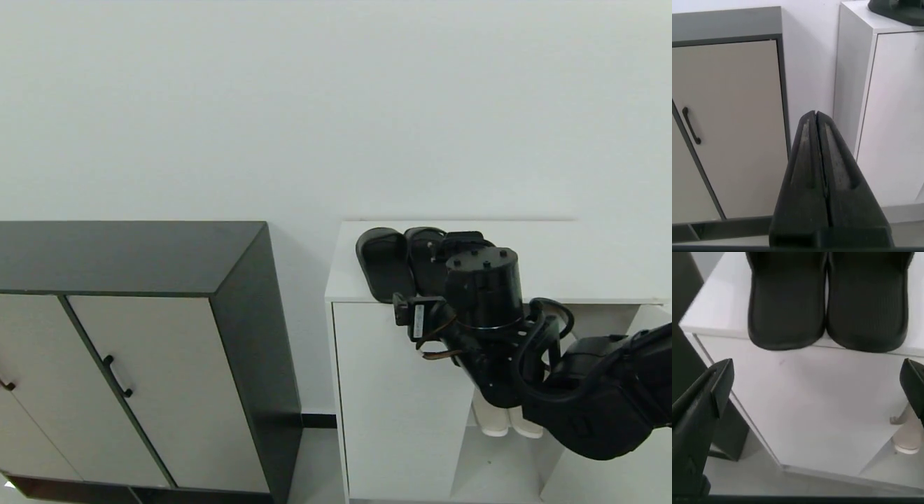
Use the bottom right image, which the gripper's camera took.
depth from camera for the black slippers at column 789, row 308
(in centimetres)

23.7 cm

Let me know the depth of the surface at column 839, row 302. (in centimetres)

22.9 cm

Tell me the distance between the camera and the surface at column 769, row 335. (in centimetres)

22.8 cm

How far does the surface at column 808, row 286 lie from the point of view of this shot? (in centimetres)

24.5 cm

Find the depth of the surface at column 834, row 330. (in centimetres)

21.9 cm

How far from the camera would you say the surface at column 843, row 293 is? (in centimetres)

23.2 cm

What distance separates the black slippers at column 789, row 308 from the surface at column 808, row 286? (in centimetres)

3.4 cm

